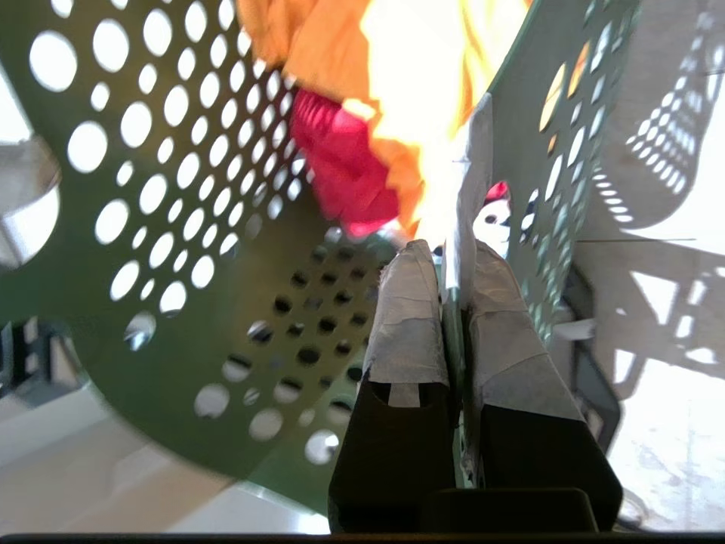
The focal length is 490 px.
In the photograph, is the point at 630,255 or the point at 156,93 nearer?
the point at 156,93

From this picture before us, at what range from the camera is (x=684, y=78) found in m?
0.546

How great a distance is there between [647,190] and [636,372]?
0.921 ft

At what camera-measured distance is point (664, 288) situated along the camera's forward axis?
642mm

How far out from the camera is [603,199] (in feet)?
2.116

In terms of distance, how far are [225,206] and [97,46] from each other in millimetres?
96

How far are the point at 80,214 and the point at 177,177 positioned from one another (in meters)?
0.046

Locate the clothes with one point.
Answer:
(342, 68)

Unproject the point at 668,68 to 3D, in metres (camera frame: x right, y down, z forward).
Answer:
(0.365, -0.243, 0.552)

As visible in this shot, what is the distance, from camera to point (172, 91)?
21.7 cm

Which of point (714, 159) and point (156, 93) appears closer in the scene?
point (156, 93)

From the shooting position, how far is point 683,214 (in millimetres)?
597

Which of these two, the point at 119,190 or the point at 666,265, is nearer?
the point at 119,190

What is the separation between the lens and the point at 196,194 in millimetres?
248

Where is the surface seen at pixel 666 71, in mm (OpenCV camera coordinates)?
(364, -240, 555)

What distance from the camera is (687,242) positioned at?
0.606m

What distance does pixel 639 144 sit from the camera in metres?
0.597

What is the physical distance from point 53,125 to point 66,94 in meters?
0.012
